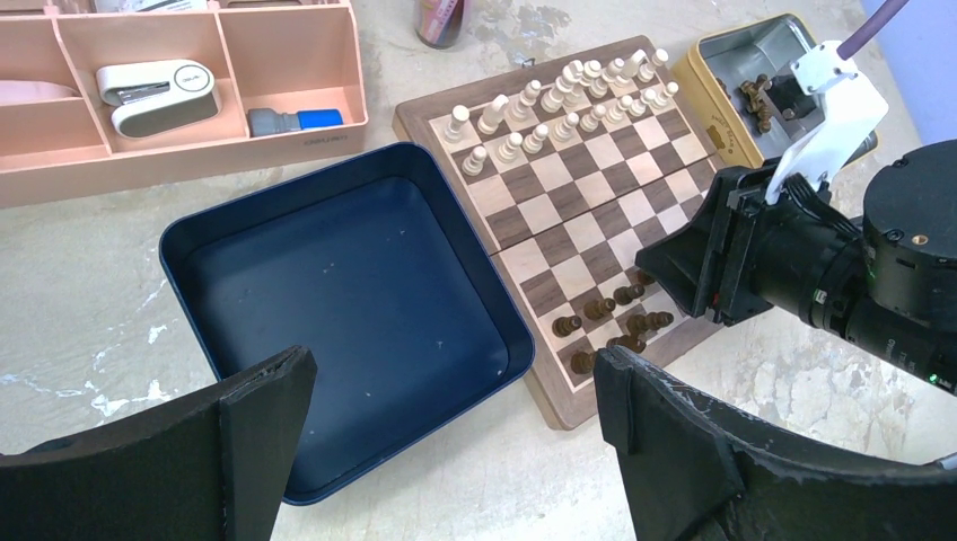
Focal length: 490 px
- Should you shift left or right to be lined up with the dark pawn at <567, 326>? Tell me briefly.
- Right.
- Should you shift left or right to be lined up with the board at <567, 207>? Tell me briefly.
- Right.
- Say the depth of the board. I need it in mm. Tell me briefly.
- About 406 mm from the camera.
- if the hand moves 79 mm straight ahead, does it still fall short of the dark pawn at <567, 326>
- yep
